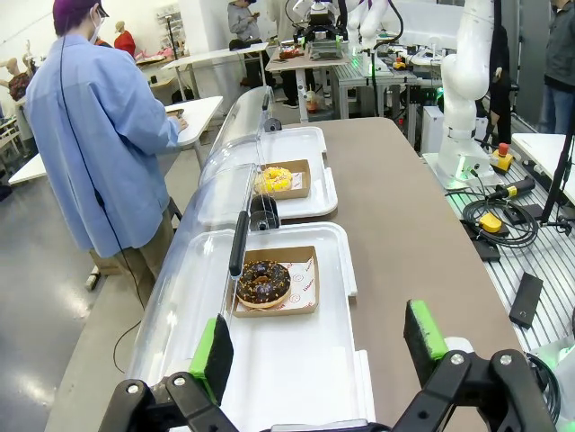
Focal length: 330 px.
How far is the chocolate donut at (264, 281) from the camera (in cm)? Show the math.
True size ≈ 8.1 cm
Edge pixels: (239, 284), (289, 284)
Size in pixels = 289 − 239 = 50 px
Distance = focal length × true size ÷ size in pixels = 330 × 8.1 ÷ 50 = 53.5 cm
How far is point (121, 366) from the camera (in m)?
1.34
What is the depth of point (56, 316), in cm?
161.8
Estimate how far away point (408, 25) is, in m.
2.16
